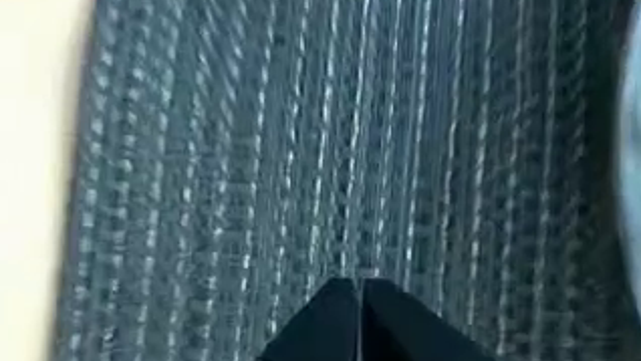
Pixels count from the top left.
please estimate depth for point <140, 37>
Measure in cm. It's 15.6 cm away.
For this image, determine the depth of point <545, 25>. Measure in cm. Point <545, 25> sits about 15.7 cm away.
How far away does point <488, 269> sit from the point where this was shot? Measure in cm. I'd estimate 14.8 cm.
